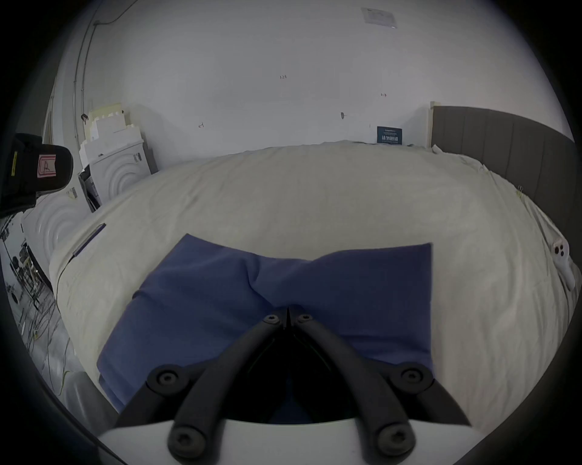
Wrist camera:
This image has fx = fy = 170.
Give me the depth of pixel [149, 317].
Around 135mm

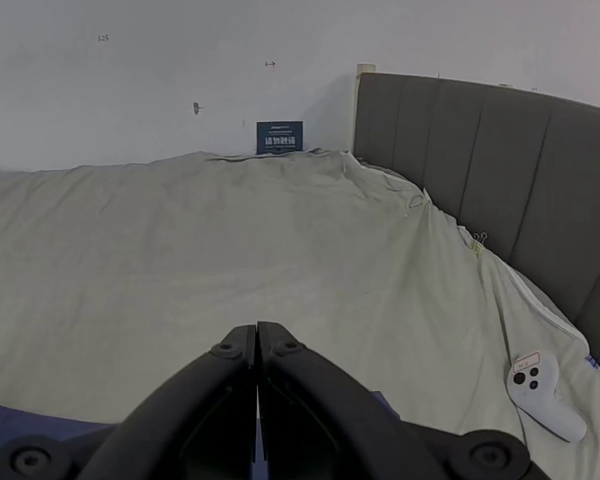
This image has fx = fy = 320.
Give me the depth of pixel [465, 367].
Around 351mm

